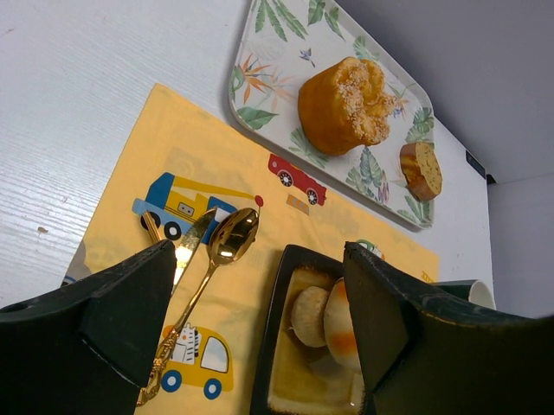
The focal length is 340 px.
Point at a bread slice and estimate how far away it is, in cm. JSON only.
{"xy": [420, 166], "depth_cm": 59.2}
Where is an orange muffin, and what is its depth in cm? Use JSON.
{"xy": [344, 107], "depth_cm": 40.3}
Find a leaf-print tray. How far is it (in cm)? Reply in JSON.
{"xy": [293, 38], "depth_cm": 49.1}
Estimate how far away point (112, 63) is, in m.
0.326
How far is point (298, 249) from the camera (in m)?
0.389
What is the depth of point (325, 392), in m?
0.397
